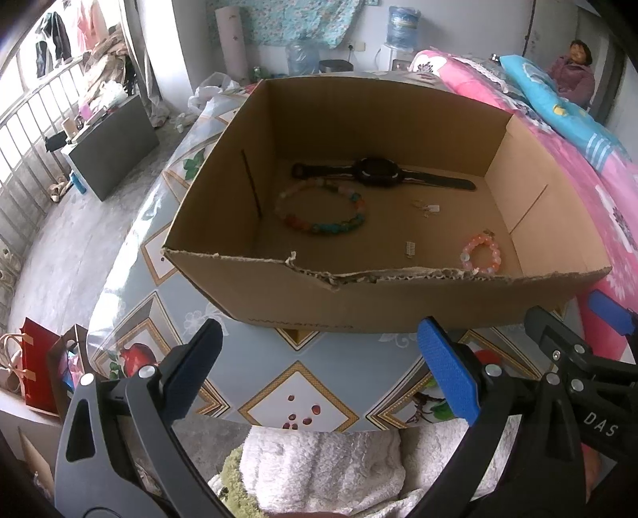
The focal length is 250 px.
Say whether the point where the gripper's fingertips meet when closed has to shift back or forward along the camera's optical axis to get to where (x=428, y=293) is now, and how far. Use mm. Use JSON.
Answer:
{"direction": "back", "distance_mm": 27}

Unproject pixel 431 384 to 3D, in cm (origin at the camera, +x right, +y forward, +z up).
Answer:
(8.7, 15.9, -10.3)

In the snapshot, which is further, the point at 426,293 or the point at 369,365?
the point at 369,365

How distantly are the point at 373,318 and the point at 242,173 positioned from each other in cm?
14.7

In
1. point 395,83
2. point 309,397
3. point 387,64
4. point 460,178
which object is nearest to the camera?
point 309,397

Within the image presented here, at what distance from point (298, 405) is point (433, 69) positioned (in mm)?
959

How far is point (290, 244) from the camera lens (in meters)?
0.228

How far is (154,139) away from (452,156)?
5.342 feet

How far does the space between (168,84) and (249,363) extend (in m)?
1.928

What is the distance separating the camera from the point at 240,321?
7.30 inches

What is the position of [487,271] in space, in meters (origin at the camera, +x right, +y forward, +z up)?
(0.170, 0.208, -0.018)

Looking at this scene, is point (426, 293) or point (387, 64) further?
point (387, 64)

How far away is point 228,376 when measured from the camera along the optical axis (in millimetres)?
165

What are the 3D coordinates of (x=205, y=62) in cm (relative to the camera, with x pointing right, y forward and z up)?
(-86.1, 125.8, 142.7)

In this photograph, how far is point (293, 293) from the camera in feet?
0.375

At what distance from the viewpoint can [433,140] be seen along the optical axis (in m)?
0.251

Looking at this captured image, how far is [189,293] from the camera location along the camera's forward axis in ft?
0.659

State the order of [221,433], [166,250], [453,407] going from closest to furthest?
[453,407], [166,250], [221,433]

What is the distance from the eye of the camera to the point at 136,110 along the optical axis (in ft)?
3.021

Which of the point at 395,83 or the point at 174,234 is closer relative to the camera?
the point at 174,234

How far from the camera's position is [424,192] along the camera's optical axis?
26.3 centimetres

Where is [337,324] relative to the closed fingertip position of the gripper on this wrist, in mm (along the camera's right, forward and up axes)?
(11, 29, -13)

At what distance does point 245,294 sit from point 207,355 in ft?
0.137

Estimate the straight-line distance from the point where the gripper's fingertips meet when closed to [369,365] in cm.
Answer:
7.4

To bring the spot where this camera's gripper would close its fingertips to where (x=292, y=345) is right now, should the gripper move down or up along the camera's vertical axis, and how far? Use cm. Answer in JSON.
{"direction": "down", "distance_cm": 3.6}

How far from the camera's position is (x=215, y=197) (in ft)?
0.464

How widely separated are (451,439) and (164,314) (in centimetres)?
29.6
